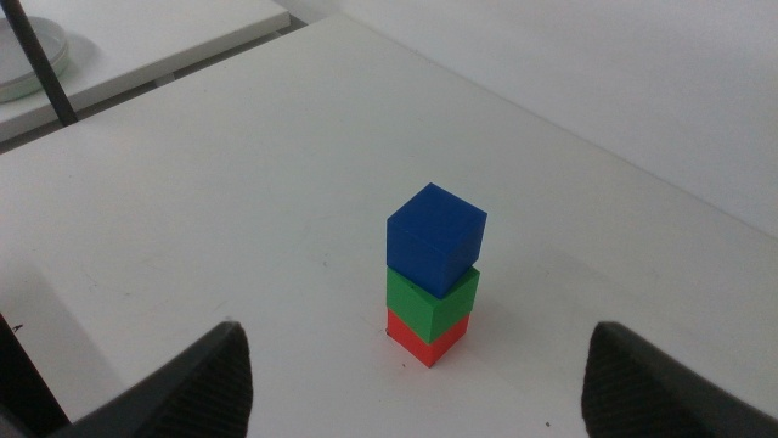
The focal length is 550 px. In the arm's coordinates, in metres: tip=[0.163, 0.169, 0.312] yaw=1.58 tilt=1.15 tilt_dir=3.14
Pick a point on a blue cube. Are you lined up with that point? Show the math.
Blue cube: pixel (435, 225)
Going straight down, the gripper lands: below the image
Error right in the image ~ 0.029 m
Error up in the image ~ 0.199 m
Image right, in the arm's axes = (cos(yaw), sin(yaw)) = (cos(1.58), sin(1.58)) = (-0.009, 1.000)
Image up, in the arm's axes = (-sin(yaw), cos(yaw)) = (-1.000, -0.009)
Move = error right * image right + error up * image up = 0.029 * (-0.009, 1.000) + 0.199 * (-1.000, -0.009) = (-0.199, 0.027) m
New position = tip + move = (0.163, 0.169) + (-0.199, 0.027) = (-0.036, 0.196) m
Distance to move = sqrt((-0.199)**2 + 0.027**2) = 0.201 m
Lined up (within 0.02 m)? 0.201 >= 0.02, so no
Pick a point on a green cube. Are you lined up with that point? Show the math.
Green cube: pixel (428, 314)
Going straight down, the gripper lands: below the image
Error right in the image ~ 0.030 m
Error up in the image ~ 0.178 m
Image right, in the arm's axes = (cos(yaw), sin(yaw)) = (cos(1.58), sin(1.58)) = (-0.009, 1.000)
Image up, in the arm's axes = (-sin(yaw), cos(yaw)) = (-1.000, -0.009)
Move = error right * image right + error up * image up = 0.030 * (-0.009, 1.000) + 0.178 * (-1.000, -0.009) = (-0.178, 0.028) m
New position = tip + move = (0.163, 0.169) + (-0.178, 0.028) = (-0.015, 0.197) m
Distance to move = sqrt((-0.178)**2 + 0.028**2) = 0.180 m
Lined up (within 0.02 m)? 0.180 >= 0.02, so no
